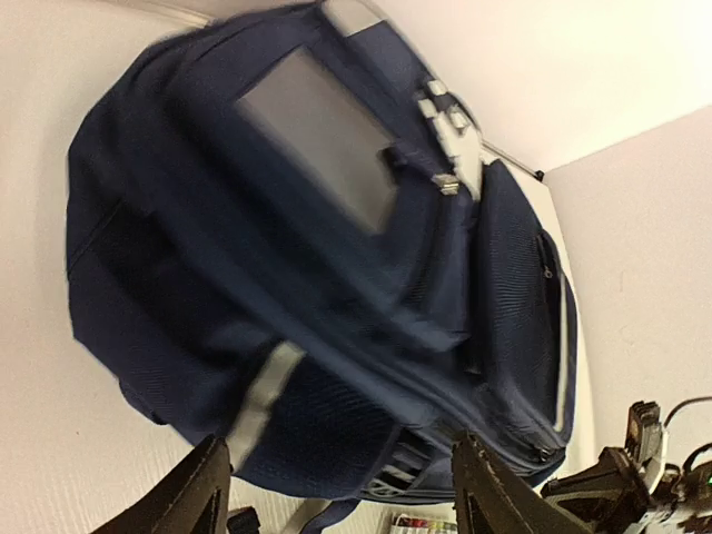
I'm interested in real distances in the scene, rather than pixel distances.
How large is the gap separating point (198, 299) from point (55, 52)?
240 mm

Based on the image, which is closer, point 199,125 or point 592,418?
point 199,125

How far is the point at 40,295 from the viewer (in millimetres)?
164

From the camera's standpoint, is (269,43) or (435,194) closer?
(269,43)

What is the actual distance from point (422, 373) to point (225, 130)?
11.9 cm

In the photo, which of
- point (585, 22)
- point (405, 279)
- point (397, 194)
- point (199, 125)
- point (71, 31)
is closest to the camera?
point (199, 125)

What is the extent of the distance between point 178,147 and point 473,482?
139 mm

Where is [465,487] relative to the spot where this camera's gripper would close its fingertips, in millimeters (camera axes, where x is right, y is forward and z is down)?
(31, -11, 7)

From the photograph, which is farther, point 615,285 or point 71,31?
point 615,285

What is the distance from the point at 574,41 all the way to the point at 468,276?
0.454 meters

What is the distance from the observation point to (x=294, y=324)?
0.439 ft

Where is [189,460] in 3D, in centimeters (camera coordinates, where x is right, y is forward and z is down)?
(-3.7, 7.5, 4.7)

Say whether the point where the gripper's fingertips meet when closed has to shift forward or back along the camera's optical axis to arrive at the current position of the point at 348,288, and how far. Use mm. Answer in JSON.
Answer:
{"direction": "forward", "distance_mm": 42}

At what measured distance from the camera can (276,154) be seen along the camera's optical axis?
126 mm

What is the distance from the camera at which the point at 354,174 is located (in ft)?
0.522

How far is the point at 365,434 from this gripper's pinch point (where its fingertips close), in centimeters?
6.1

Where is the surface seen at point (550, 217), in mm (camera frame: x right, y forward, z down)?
(450, 752, -94)

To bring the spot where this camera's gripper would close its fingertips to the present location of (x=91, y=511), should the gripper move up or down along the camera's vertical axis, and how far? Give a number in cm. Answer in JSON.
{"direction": "down", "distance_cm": 8.8}

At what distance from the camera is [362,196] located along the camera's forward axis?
0.510 ft

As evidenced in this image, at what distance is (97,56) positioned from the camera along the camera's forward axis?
21.5 centimetres

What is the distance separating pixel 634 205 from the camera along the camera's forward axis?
0.668 meters

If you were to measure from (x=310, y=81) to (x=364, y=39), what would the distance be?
3.53 inches

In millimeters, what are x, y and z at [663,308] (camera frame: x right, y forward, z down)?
(676, 607, 104)

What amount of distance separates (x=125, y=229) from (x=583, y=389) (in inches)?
32.72

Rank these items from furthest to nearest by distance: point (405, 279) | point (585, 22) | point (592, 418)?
point (592, 418), point (585, 22), point (405, 279)

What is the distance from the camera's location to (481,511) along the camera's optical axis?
73mm

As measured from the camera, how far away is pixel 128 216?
0.130m
